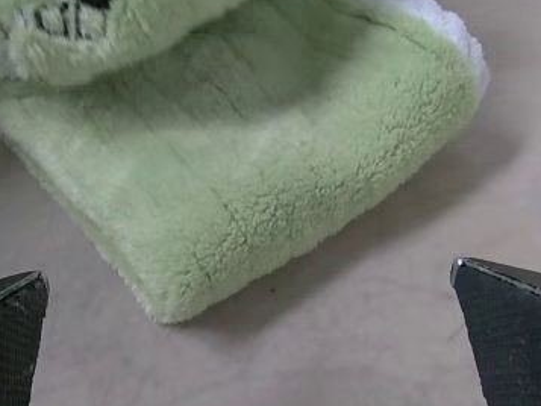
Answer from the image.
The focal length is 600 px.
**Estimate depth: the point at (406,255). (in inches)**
6.7 in.

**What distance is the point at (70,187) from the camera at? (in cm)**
16.0 cm.

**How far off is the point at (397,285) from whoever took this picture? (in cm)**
16.5 cm.

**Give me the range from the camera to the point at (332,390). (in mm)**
149 mm.

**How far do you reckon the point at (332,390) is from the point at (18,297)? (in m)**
0.090 m.

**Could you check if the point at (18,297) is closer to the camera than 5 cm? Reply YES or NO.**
NO.

